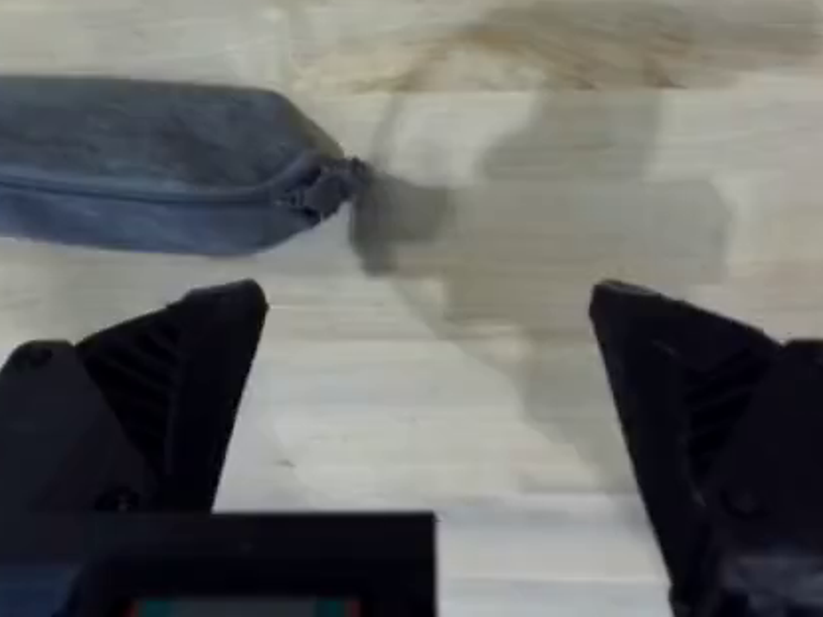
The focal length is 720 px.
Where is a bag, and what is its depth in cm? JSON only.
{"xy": [109, 163], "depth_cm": 31.4}
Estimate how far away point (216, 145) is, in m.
0.320
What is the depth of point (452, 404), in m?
0.409
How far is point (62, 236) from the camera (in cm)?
36.4
